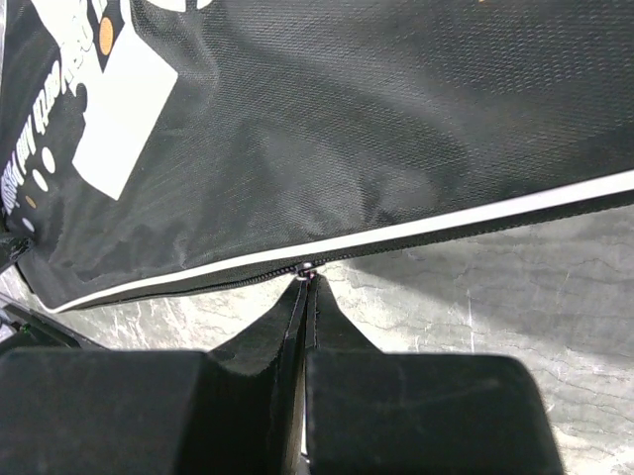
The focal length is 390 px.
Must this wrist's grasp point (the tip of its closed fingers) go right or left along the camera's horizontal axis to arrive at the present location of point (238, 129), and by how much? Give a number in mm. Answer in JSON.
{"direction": "left", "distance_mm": 22}

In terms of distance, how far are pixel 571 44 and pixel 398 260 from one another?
8.7 cm

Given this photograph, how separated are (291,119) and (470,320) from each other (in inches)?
3.69

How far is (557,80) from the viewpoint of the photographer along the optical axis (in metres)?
0.076

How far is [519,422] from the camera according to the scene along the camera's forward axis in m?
0.030

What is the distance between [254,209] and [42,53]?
0.416ft

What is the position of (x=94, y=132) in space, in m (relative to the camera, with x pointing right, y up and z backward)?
(-0.098, 0.044, -0.164)

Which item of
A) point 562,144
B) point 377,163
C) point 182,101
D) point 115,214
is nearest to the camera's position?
point 562,144

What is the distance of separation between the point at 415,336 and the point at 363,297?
0.027 metres

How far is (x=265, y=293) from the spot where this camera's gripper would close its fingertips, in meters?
0.058

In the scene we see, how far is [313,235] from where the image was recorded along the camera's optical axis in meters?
0.120

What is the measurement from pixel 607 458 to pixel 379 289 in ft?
0.326

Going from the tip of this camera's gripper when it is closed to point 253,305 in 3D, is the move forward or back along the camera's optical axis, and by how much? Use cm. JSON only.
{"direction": "forward", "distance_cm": 6.4}

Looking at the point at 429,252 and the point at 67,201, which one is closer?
the point at 429,252

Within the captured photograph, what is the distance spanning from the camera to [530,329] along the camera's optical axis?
129 millimetres

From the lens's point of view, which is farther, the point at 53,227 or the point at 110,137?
the point at 53,227

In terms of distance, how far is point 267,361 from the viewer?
0.068 meters

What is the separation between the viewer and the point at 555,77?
7.6 centimetres

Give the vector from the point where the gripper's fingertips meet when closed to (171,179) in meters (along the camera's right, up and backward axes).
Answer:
(-0.054, 0.040, 0.000)

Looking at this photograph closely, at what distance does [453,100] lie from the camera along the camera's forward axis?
0.087 metres

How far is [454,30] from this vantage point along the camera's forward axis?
0.083 metres

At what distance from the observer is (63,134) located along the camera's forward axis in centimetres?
17.9

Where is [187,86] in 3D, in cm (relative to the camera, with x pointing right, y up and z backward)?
(-4.4, 4.8, -12.5)

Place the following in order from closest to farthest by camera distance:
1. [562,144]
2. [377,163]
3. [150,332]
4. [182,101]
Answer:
1. [562,144]
2. [377,163]
3. [182,101]
4. [150,332]

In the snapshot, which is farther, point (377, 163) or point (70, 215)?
point (70, 215)

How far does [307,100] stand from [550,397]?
132 mm

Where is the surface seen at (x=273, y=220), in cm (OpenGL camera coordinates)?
(-1.7, 0.5, -12.8)
